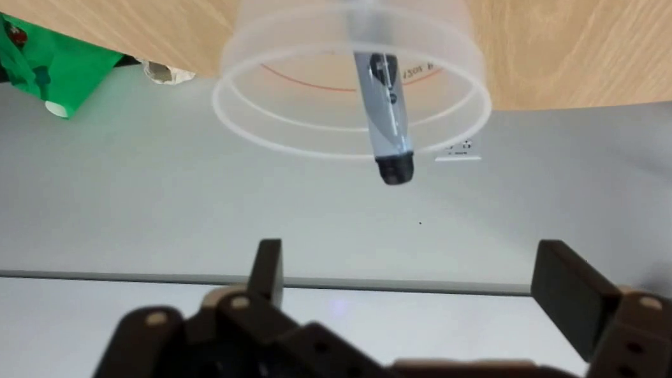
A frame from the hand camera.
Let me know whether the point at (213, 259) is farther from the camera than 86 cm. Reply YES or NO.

YES.

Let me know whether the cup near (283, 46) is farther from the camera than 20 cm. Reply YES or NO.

NO.

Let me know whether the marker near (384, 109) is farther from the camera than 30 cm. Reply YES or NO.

NO.

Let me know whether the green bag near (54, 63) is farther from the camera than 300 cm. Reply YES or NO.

NO.

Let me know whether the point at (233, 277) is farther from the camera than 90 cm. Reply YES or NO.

YES.

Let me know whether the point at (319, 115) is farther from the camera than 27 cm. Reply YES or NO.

NO.

